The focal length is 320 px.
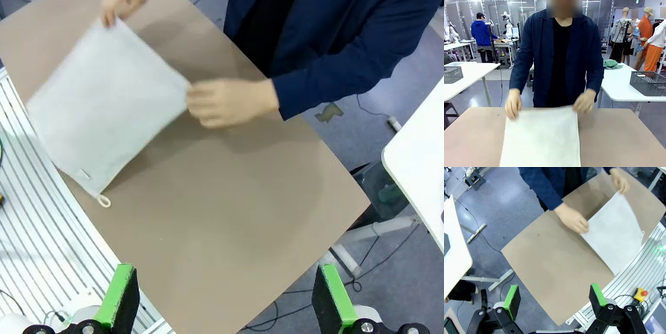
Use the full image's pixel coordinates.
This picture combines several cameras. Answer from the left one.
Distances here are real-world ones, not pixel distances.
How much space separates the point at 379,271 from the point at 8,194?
1.87 meters

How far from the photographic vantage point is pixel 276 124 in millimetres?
830

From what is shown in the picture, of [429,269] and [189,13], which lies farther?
[429,269]

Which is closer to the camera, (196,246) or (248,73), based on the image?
(196,246)

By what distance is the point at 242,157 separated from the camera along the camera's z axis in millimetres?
784

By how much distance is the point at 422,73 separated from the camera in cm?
229.2

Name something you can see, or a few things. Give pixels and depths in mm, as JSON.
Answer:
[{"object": "towel", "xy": [106, 103], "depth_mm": 639}]

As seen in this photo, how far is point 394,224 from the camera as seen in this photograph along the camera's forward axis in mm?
1111

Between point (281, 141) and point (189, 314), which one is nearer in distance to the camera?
point (189, 314)

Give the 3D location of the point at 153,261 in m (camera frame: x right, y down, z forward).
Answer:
(-0.151, 0.207, 0.670)

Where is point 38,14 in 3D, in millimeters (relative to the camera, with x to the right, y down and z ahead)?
(-601, -517, 844)

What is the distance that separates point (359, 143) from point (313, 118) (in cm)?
34.1

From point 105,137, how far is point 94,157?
0.05 meters

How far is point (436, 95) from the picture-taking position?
3.318 feet

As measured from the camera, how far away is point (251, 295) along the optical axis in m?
0.68

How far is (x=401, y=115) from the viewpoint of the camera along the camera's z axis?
2.06 metres

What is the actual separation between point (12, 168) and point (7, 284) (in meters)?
0.35

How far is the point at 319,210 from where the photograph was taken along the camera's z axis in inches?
30.39
